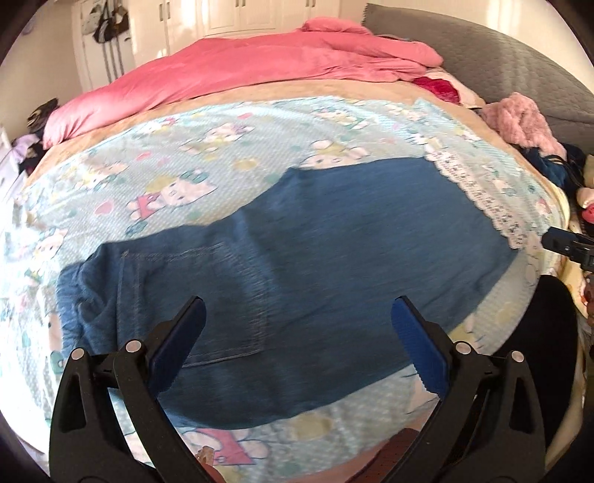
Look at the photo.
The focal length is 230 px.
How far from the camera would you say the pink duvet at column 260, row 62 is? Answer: Looks like 57.2 centimeters.
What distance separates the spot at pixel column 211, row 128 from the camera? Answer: About 37.3 centimeters.
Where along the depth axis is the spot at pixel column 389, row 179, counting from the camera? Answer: Estimated at 26.4 centimeters.
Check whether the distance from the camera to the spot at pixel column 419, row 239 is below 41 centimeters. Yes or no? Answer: yes
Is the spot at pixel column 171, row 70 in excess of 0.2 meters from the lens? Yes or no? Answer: yes
